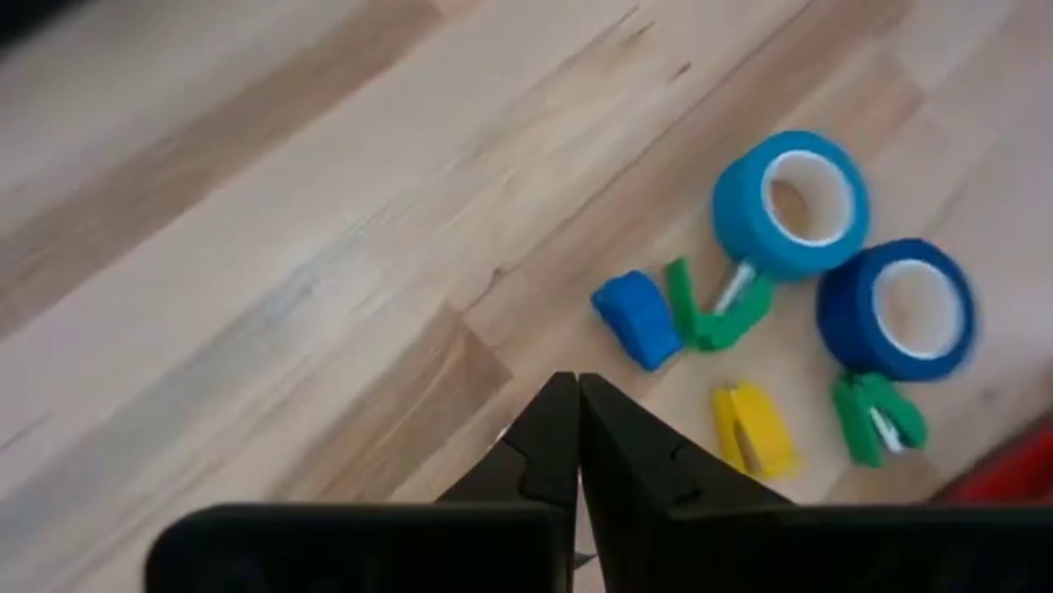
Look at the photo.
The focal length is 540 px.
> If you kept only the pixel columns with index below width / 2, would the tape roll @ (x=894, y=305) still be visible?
no
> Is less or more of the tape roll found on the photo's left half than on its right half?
less
